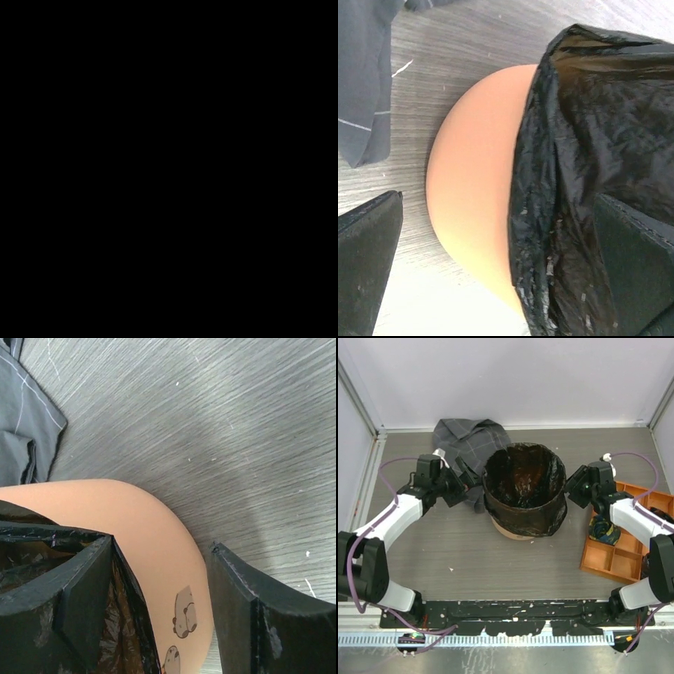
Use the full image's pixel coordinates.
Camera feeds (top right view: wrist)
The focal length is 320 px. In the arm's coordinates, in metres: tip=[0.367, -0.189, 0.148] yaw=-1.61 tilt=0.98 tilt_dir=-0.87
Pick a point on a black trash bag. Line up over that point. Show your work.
Black trash bag: pixel (671, 142)
Where the gripper would land: (370, 151)
Error right in the image ~ 0.050 m
Error up in the image ~ 0.026 m
Image right, in the arm's axes = (cos(yaw), sin(yaw)) = (cos(-1.61), sin(-1.61)) = (-0.039, -0.999)
Image up, in the arm's axes = (-sin(yaw), cos(yaw)) = (0.999, -0.039)
Move = error right * image right + error up * image up = 0.050 * (-0.039, -0.999) + 0.026 * (0.999, -0.039) = (0.024, -0.051) m
New position = tip + move = (0.367, -0.189) + (0.024, -0.051) = (0.391, -0.240) m
Length of the move = sqrt(0.024**2 + (-0.051)**2) = 0.056 m
Lined up to begin with (within 0.02 m)? 0.056 >= 0.02, so no
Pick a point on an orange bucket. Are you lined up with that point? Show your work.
Orange bucket: pixel (477, 178)
Where the gripper would land: (370, 151)
Error right in the image ~ 0.037 m
Error up in the image ~ -0.013 m
Image right, in the arm's axes = (cos(yaw), sin(yaw)) = (cos(-1.61), sin(-1.61)) = (-0.039, -0.999)
Image up, in the arm's axes = (-sin(yaw), cos(yaw)) = (0.999, -0.039)
Move = error right * image right + error up * image up = 0.037 * (-0.039, -0.999) + (-0.013) * (0.999, -0.039) = (-0.014, -0.036) m
New position = tip + move = (0.367, -0.189) + (-0.014, -0.036) = (0.353, -0.225) m
Length of the move = sqrt((-0.014)**2 + (-0.036)**2) = 0.039 m
Lined up (within 0.02 m)? 0.039 >= 0.02, so no
